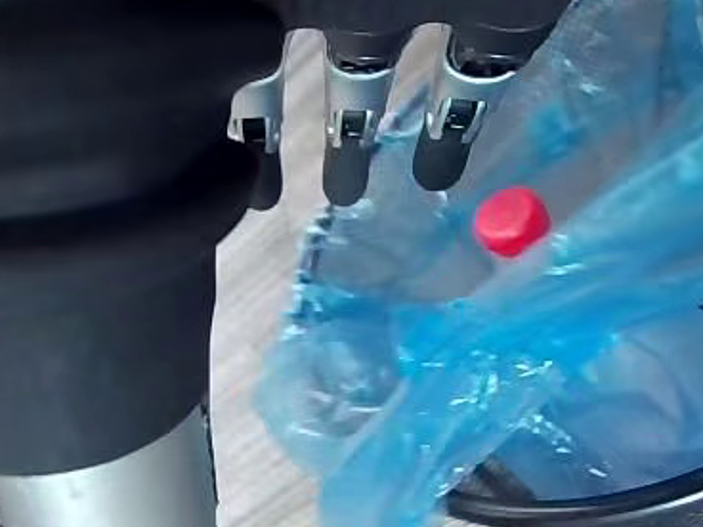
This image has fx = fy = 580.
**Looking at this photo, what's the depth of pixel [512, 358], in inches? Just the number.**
7.2

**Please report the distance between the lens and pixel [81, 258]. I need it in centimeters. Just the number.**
6.1

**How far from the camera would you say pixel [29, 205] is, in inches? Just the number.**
2.3

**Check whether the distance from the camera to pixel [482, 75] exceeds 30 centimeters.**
no

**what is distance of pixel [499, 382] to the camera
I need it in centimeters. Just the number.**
18.4

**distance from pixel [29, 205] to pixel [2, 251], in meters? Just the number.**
0.006

